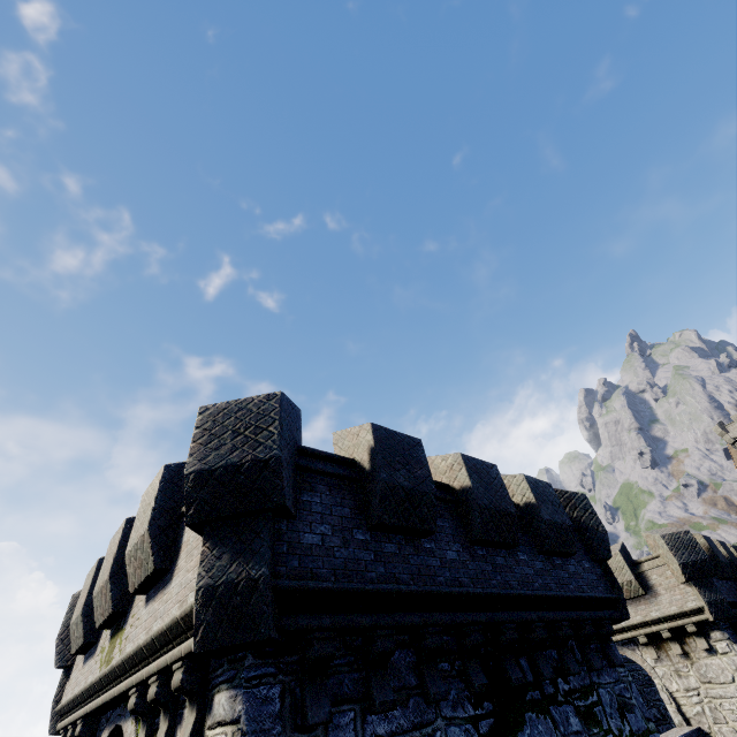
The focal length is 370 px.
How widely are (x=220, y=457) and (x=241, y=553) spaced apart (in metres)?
1.29

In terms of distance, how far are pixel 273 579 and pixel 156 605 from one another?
2.89 metres

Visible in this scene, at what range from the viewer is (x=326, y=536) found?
17.6 feet

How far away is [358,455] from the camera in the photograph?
22.2 feet

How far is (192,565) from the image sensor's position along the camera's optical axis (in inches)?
202

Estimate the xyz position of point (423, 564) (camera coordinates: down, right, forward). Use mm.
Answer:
(3286, 916, 6168)

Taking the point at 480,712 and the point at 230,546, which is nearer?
the point at 230,546

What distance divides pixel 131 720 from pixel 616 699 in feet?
31.0

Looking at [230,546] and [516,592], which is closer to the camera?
[230,546]

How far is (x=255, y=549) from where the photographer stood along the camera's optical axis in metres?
4.58

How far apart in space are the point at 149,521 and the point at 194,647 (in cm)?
272

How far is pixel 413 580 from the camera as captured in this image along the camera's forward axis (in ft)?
19.2

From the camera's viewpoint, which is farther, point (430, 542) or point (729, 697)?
point (729, 697)

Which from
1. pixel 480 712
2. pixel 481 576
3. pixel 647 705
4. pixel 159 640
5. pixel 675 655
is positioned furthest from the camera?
pixel 647 705

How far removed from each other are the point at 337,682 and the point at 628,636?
18.5m

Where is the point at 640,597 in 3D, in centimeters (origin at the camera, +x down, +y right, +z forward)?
(1023, 1218, 1648)

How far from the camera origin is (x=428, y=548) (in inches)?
255

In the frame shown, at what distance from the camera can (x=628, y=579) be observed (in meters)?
16.7

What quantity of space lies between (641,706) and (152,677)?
10151mm

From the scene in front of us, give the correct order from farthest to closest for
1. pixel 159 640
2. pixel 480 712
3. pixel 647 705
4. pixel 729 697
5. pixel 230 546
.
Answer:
pixel 647 705, pixel 729 697, pixel 480 712, pixel 159 640, pixel 230 546

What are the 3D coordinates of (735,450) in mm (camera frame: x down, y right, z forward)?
(14747, 65691, 66000)

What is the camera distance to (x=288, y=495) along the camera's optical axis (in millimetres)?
5004

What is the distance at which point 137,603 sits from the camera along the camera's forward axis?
6.80m
